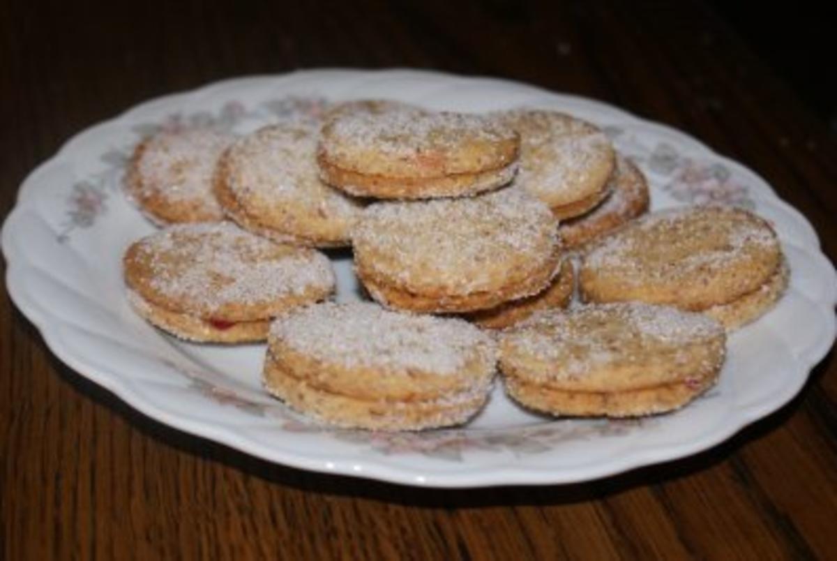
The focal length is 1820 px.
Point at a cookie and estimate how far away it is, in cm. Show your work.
Position in the image: (377, 365)
Edges: (265, 357), (493, 376)
Size in pixels = √((493 - 265)² + (376 - 357)²) = 229 px
Real size ≈ 6.1 cm
Distance = focal length × real size / size in pixels = 1820 × 6.1 / 229 = 48.5 cm
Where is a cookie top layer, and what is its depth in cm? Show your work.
Position in the image: (612, 347)
Edges: (501, 351), (724, 344)
Size in pixels = √((724 - 501)² + (351 - 344)²) = 223 px
Real size ≈ 6.1 cm
Distance = focal length × real size / size in pixels = 1820 × 6.1 / 223 = 49.8 cm
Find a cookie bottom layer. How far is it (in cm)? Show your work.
Position in the image: (370, 407)
Edges: (268, 391), (473, 414)
Size in pixels = √((473 - 268)² + (414 - 391)²) = 206 px
Real size ≈ 5.5 cm
Distance = focal length × real size / size in pixels = 1820 × 5.5 / 206 = 48.6 cm
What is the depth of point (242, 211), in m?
0.565
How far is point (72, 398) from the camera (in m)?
0.530
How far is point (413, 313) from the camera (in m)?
0.511
